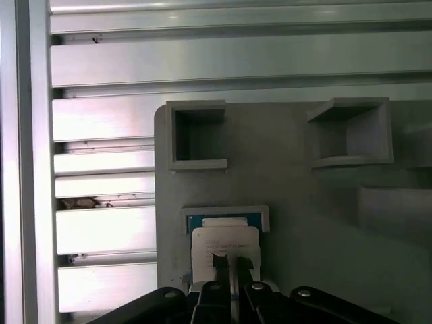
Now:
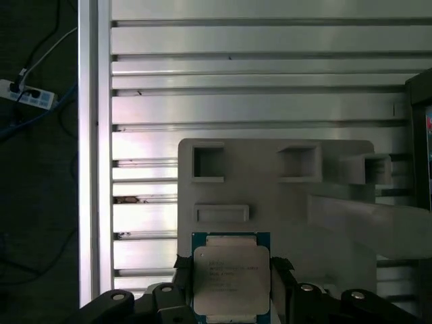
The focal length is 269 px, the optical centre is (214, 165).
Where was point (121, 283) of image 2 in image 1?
out of view
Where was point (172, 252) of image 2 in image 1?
[150, 281]
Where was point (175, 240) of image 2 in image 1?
[154, 264]
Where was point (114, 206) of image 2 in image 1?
[58, 213]
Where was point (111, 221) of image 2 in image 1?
[53, 236]
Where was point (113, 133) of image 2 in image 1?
[54, 102]
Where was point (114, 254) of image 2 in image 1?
[59, 288]
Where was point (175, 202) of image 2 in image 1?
[154, 204]
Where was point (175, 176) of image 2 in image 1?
[152, 164]
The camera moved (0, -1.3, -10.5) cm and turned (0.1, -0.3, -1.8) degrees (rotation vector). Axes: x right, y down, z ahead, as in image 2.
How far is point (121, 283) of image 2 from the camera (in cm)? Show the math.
In image 1: out of view, so can't triangulate
Estimated depth ≈ 29.1 cm
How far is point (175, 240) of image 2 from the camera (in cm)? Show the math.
In image 1: (154, 264)
Lens distortion: small
Corrected for the turn = (154, 264) rotated by (-0.1, 0.3, 1.8) degrees = (152, 263)
Parallax in x = 152 − 175 = -23 px
Pixels from centre = 152 − 214 = -62 px
Depth = (focal length × move right − pixels from centre × move ahead) / parallax = (269 × 0 − (-62) × (-10.5)) / (-23) = (0 − 651) / (-23) = -651 / (-23) = 28.3 cm
